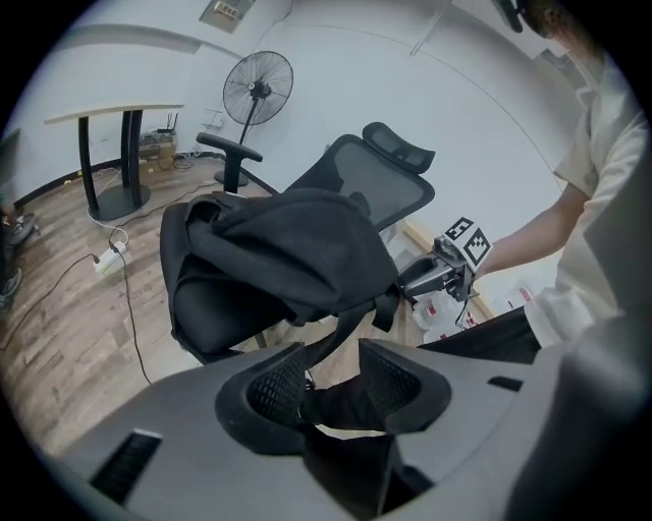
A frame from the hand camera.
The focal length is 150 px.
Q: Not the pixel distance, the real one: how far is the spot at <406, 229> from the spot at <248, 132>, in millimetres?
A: 2238 mm
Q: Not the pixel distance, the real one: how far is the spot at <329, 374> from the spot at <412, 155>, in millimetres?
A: 1217 mm
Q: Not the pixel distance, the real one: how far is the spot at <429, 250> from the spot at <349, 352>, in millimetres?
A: 856 mm
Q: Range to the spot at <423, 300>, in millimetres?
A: 1438 mm
